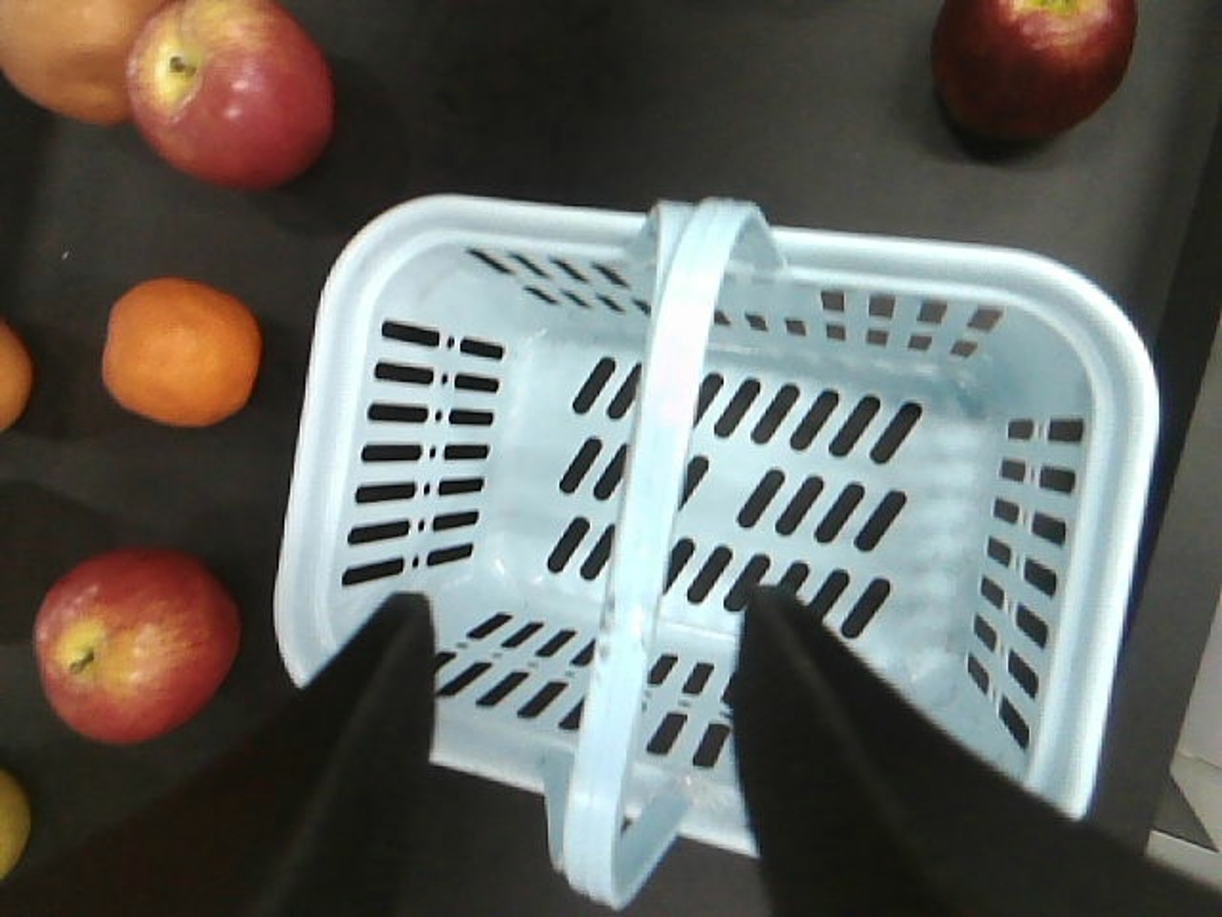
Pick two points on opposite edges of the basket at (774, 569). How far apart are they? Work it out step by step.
Real size ≈ 26.3 cm
Opposite edges: (291, 489), (1121, 628)
Size in pixels = √((1121 − 291)² + (628 − 489)²) = 842 px
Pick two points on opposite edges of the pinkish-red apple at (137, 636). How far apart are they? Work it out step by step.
Real size ≈ 9.1 cm
Opposite edges: (116, 551), (161, 733)
Size in pixels = √((161 − 116)² + (733 − 551)²) = 187 px
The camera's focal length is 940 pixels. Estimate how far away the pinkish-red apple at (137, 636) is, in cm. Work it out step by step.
Distance = focal length × real size / size in pixels = 940 × 9.1 / 187 = 45.7 cm
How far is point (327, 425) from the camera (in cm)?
33.8
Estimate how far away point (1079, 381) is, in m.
0.279
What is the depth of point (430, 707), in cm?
10.3
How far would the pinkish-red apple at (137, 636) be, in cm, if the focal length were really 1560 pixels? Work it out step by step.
Distance = focal length × real size / size in pixels = 1560 × 9.1 / 187 = 75.9 cm
